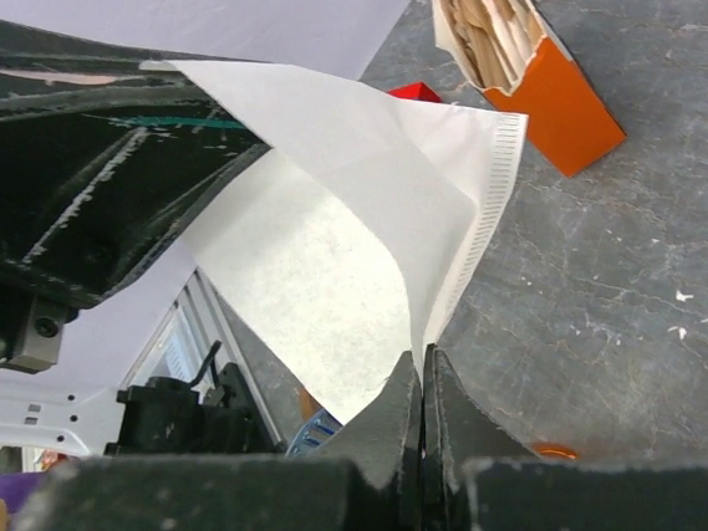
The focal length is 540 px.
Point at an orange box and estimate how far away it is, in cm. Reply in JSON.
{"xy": [493, 31], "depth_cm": 38.1}
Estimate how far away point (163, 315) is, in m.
0.824
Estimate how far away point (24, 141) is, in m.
0.120
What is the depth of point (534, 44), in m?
0.347
